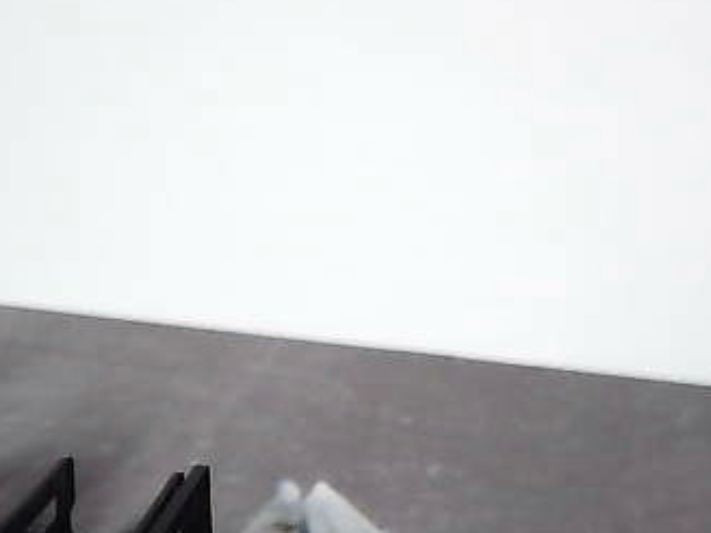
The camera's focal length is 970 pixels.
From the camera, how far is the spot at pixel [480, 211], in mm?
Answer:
791 mm
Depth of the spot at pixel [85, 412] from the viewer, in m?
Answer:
0.720 m
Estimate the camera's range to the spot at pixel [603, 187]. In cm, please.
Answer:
76.7 cm
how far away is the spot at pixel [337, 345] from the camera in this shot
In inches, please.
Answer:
33.4 in
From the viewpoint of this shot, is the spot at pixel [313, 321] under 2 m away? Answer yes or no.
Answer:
yes
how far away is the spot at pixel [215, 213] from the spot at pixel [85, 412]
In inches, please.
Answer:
8.3 in
